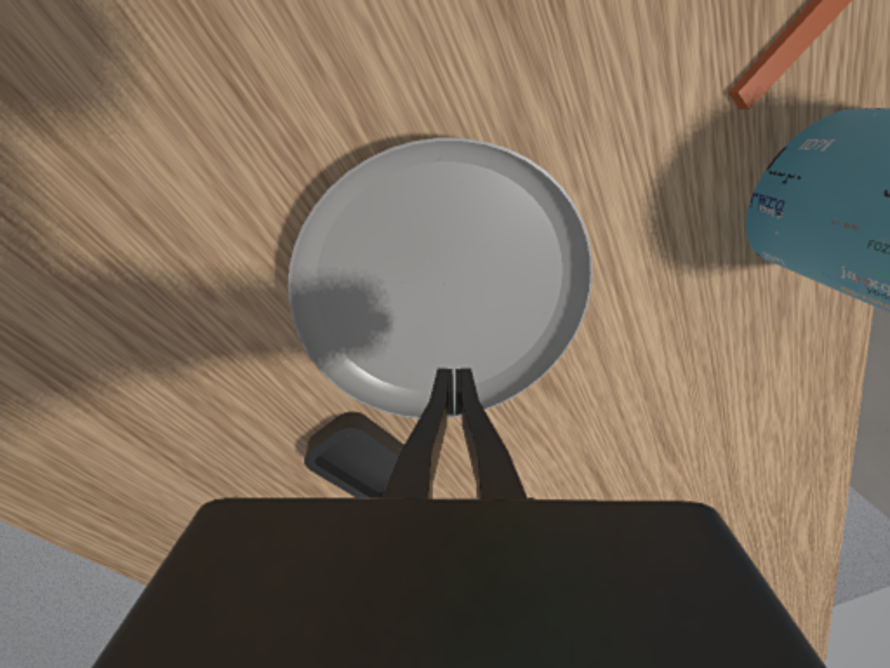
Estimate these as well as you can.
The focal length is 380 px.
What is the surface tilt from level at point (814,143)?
~89°.

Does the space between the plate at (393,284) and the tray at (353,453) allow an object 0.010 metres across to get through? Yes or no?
Yes.

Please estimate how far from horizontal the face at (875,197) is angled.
~89°.

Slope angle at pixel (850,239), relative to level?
~89°.

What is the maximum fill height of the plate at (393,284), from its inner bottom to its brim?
~0.013 metres.

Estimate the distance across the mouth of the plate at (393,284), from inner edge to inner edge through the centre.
~0.145 metres.

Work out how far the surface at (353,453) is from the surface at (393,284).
~0.119 metres.

